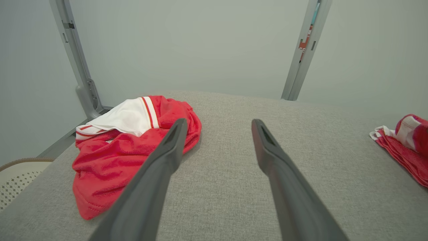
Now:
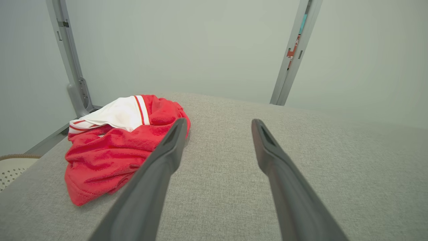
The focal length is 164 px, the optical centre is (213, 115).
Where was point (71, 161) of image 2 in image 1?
[78, 170]
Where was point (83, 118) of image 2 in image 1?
[90, 123]
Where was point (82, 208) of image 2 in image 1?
[92, 221]
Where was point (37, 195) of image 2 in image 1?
[46, 206]
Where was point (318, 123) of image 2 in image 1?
[338, 119]
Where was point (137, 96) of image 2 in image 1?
[145, 97]
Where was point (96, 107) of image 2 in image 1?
[106, 107]
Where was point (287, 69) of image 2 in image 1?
[299, 61]
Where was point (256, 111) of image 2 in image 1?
[269, 108]
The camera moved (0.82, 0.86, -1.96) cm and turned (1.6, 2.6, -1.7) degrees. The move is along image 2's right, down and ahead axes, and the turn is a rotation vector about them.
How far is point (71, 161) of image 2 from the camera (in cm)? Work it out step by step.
Match in image 1: (78, 170)
Lens distortion: too large to triangulate
Depth ≈ 20.5 cm
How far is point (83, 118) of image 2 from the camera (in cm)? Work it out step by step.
Match in image 1: (90, 123)
Lens distortion: small
With the camera's turn undone = (90, 123) rotated by (-1.6, -2.6, 1.7) degrees = (77, 124)
Parallax in x = 77 - 83 = -6 px, too small to triangulate
Depth ≈ 26.0 cm
